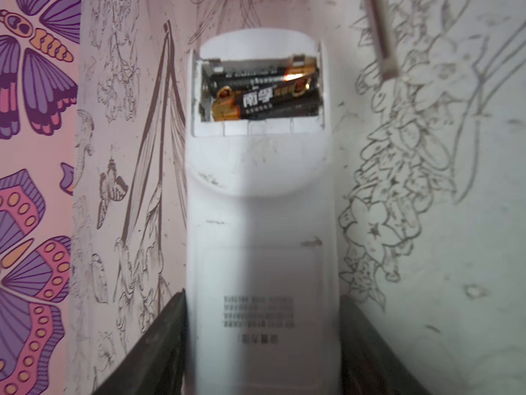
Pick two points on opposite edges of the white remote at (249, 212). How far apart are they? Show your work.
Real size ≈ 5.3 cm
Edge pixels: (187, 214), (334, 210)
Apparent size = √((334 - 187)² + (214 - 210)²) = 147 px
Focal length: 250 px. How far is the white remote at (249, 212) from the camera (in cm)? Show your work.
Distance = focal length · real size / apparent size = 250 · 5.3 / 147 = 9.0 cm
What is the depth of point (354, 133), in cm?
9.7
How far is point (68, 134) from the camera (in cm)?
40.7
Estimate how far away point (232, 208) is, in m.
0.089
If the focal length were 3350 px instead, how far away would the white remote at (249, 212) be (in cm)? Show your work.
Distance = focal length · real size / apparent size = 3350 · 5.3 / 147 = 120.8 cm
